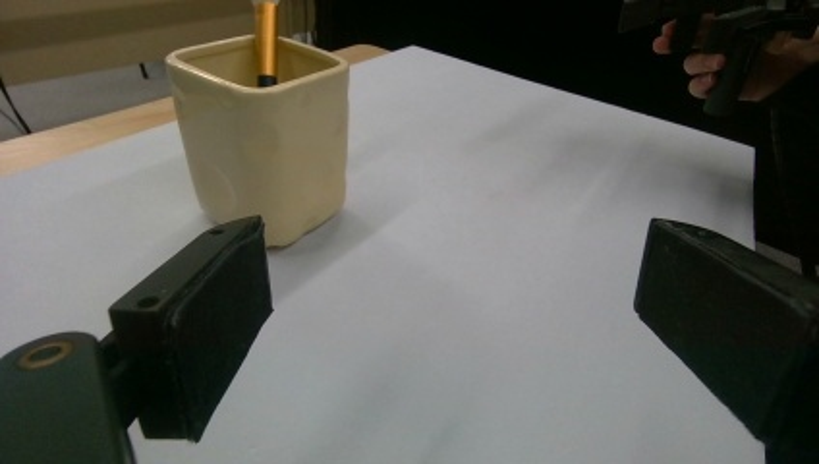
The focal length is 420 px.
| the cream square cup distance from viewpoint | 8.7 inches |
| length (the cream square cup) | 5.5 inches |
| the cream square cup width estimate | 3.9 inches |
